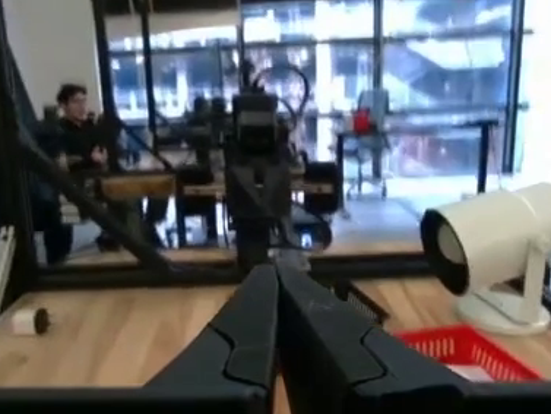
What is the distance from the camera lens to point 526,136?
13.412ft

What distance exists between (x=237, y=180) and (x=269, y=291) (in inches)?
17.09

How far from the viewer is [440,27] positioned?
392.1cm

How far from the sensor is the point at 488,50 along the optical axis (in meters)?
3.964

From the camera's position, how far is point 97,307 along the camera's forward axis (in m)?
0.654

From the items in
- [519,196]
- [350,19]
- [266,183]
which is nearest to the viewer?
[266,183]

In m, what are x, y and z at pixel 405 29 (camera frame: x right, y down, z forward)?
(1.035, -1.423, 3.914)

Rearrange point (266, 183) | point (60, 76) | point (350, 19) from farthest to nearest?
1. point (350, 19)
2. point (60, 76)
3. point (266, 183)

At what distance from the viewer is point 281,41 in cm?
388.4

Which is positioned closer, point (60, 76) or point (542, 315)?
point (542, 315)

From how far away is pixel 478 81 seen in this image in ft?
13.152

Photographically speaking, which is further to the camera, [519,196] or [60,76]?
[60,76]

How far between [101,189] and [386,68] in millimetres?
2944

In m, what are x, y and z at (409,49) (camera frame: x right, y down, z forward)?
(1.077, -1.279, 3.946)

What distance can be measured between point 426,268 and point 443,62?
364.7 centimetres

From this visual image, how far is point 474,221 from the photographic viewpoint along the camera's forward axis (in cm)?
55.0

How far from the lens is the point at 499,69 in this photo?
3.996 metres

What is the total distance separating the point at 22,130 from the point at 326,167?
454 mm

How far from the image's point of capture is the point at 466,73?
399.3cm

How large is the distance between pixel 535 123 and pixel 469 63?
0.741 m

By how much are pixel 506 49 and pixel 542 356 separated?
404.1cm

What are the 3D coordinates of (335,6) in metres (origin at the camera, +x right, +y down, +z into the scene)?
(0.471, -1.604, 3.859)

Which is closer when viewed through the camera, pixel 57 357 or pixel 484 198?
pixel 57 357
